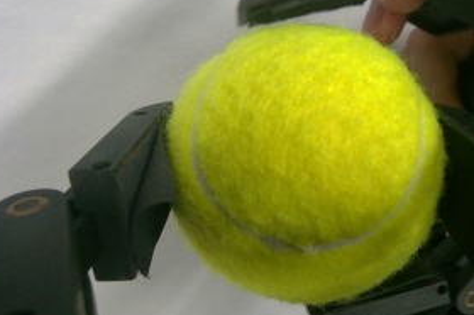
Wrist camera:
> How wide does the hand have to open to take the ball?
That'd be about 6.1 cm.
> What's the camera's distance to the ball?
7.1 cm or so.
